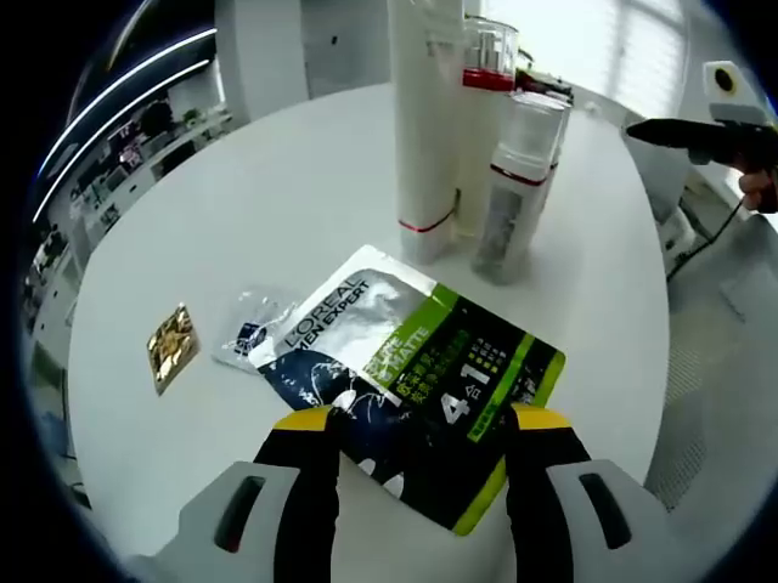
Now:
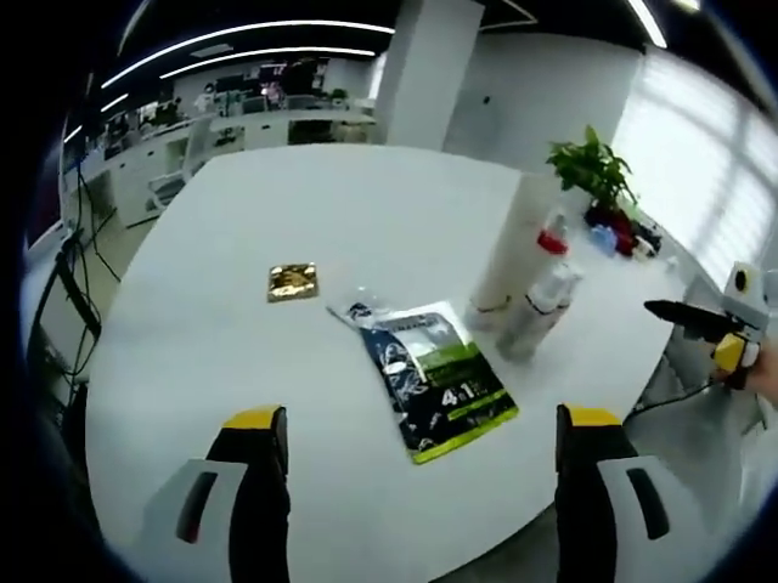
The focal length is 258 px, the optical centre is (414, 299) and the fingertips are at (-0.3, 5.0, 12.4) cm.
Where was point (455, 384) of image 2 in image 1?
[451, 375]
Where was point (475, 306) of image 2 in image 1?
[414, 228]
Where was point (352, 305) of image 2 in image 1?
[239, 334]
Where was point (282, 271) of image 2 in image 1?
[156, 340]
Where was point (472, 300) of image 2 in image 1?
[404, 222]
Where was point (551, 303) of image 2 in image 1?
[541, 162]
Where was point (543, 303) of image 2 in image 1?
[530, 165]
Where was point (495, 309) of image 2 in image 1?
[446, 218]
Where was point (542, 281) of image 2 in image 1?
[508, 133]
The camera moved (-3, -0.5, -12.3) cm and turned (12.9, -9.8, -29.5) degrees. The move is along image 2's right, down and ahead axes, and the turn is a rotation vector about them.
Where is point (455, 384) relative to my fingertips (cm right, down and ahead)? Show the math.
In image 1: (451, 375)
Lens distortion: small
Corrected for the turn = (451, 375) rotated by (-12.9, 9.8, 29.5) degrees = (437, 467)
Disparity in y = 467 - 384 = 83 px
Pixels from centre = 467 - 299 = 168 px
Depth = (focal length * move down - pixels from centre * move ahead) / disparity = (258 * (-0.5) - 168 * (-12.3)) / 83 = (-129 - (-2066.4)) / 83 = 1937.4 / 83 = 23.3 cm
Right of the camera ~ 3.9 cm
Down from the camera ~ 8.1 cm
Offset = (right, down, depth) - fingertips = (3.9, 8.1, 23.3) - (-0.3, 5.0, 12.4) = (4.2, 3.1, 10.9) cm
Is that point where the fingertips would close? no
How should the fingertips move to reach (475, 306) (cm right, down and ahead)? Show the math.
In image 1: (414, 228)
Lens distortion: small
Corrected for the turn = (414, 228) rotated by (-12.9, 9.8, 29.5) degrees = (476, 305)
Disparity in x = 476 - 475 = 1 px, too small to triangulate
Depth ~ 28.4 cm
Right of the camera ~ 6.9 cm
Down from the camera ~ 0.8 cm
Offset = (right, down, depth) - fingertips = (6.9, 0.8, 28.4) - (-0.3, 5.0, 12.4) = (7.2, -4.2, 16.0) cm
Is that point where the fingertips would close? no
